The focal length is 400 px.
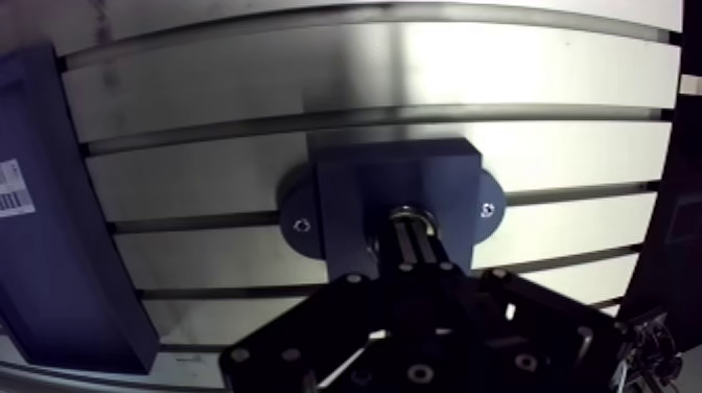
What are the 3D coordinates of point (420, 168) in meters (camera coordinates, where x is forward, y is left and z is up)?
(0.174, -0.037, 0.014)

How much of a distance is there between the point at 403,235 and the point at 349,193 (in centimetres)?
3.2

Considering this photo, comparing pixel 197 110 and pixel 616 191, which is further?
pixel 616 191

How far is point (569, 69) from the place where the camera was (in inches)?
6.94

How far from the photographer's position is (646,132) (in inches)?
7.54

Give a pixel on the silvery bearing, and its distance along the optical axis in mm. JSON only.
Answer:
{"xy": [431, 222], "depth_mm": 180}

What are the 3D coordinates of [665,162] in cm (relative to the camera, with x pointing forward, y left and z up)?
(20.2, -22.3, 2.6)

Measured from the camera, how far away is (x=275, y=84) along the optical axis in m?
0.179

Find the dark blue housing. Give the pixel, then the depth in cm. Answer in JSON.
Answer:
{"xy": [355, 188], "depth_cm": 17.7}

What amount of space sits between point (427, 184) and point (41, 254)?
242mm

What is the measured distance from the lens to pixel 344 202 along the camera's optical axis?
179 millimetres

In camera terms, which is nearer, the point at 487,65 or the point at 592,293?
the point at 487,65

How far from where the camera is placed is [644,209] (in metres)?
0.215

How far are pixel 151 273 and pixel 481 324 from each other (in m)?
0.198

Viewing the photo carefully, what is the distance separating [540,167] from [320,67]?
13.0 cm

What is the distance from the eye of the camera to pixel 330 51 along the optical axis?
173 millimetres

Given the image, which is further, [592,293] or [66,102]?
[592,293]

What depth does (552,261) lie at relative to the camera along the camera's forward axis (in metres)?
0.235

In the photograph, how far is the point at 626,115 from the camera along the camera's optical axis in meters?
0.193
